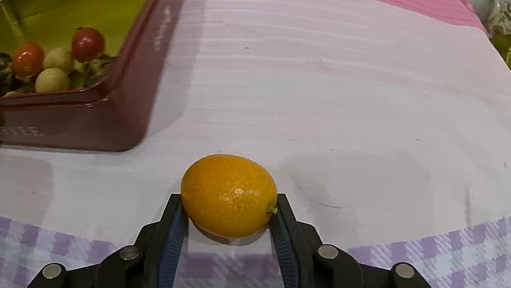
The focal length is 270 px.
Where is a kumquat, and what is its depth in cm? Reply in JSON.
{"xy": [230, 195], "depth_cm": 9.9}
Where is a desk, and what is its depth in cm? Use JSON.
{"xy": [316, 100], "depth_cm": 15.9}
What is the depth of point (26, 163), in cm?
13.9
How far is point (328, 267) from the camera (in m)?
0.069
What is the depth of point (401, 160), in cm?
13.6
